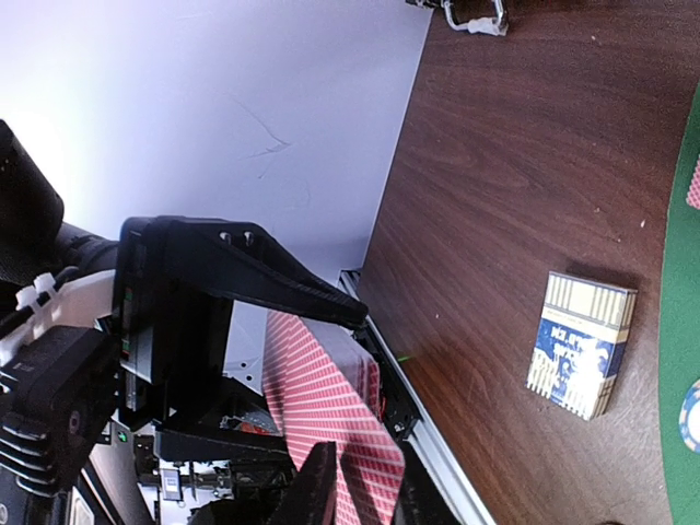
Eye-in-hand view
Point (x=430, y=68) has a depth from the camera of 433 mm.
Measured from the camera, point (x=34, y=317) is 85 mm away.
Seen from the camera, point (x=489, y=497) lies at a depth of 291 mm.
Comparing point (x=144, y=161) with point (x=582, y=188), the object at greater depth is point (x=144, y=161).
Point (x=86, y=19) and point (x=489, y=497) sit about 734 mm from each other.
